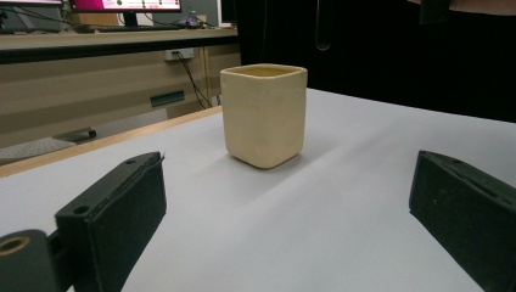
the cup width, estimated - 9.7 cm.
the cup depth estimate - 26.6 cm.
